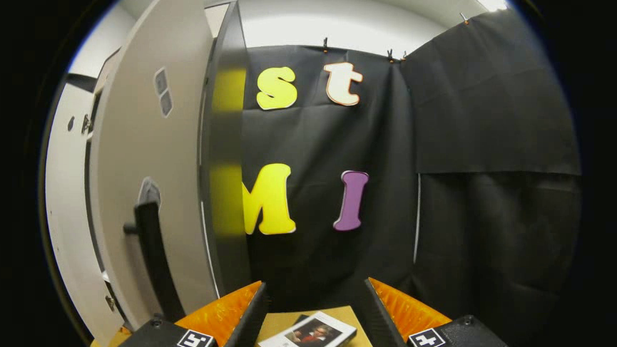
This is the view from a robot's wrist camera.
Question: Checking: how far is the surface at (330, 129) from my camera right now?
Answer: 91.5 cm

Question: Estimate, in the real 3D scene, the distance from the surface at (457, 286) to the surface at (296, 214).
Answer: 78.6 cm

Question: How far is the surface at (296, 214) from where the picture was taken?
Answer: 87.6 cm

